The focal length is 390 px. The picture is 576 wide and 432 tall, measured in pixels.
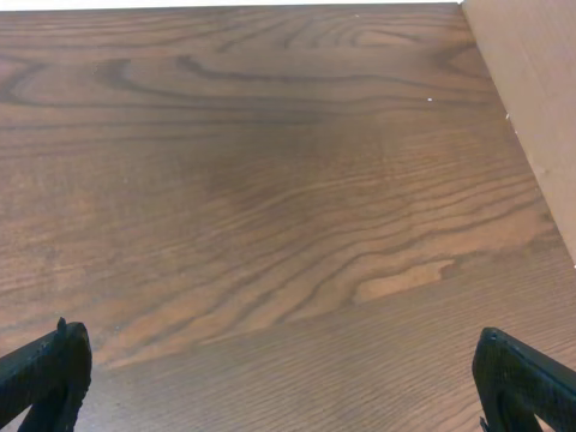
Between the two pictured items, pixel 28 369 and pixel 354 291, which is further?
pixel 354 291

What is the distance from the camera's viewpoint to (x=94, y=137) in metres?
0.357

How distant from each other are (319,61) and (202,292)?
291mm

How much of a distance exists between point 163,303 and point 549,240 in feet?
1.437

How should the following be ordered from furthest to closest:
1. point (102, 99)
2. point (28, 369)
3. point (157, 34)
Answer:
point (157, 34), point (102, 99), point (28, 369)

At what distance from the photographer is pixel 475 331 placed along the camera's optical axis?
40.0cm

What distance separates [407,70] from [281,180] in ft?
0.755

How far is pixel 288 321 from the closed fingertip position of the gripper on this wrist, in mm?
265

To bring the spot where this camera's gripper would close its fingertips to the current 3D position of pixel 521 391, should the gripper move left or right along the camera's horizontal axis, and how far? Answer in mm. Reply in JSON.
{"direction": "right", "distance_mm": 49}

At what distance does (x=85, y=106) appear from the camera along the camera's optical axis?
364mm

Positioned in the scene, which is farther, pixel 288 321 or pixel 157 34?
pixel 157 34

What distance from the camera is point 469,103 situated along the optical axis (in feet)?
1.620

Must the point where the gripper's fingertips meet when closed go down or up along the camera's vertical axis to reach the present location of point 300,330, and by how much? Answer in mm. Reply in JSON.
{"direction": "down", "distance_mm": 69}

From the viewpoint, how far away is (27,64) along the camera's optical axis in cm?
36.0

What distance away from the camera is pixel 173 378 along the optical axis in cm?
31.5

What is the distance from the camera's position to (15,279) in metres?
0.307

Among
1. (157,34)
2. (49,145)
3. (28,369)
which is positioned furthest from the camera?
(157,34)

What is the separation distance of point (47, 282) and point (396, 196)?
341mm

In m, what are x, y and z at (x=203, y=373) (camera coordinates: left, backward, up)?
(0.070, -0.322, -0.131)

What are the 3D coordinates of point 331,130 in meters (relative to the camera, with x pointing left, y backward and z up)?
(-0.048, -0.426, 0.094)

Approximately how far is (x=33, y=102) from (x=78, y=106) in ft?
0.127

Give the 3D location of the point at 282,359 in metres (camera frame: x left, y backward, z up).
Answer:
(0.005, -0.341, -0.126)

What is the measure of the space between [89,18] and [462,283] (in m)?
0.475

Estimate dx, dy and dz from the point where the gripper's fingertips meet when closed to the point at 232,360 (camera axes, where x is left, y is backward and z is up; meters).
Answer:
(0.046, -0.235, -0.089)

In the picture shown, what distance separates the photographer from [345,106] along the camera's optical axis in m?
0.440

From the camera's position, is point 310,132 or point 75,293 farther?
point 310,132

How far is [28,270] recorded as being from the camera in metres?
0.311
